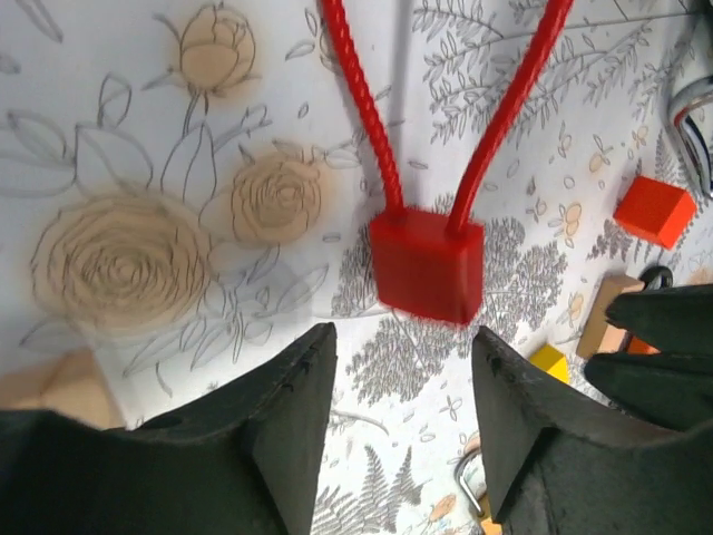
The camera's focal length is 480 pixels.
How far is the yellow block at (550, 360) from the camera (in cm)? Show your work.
Physical size ≈ 2.0 cm
Endpoints: (537, 351), (567, 372)
Apparent size = √((567 − 537)² + (372 − 351)²) = 37 px
Distance = focal length × physical size / apparent size = 480 × 2.0 / 37 = 25.9 cm
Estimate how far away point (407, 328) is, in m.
0.187
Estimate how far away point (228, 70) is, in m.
0.112
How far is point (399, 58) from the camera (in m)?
0.136
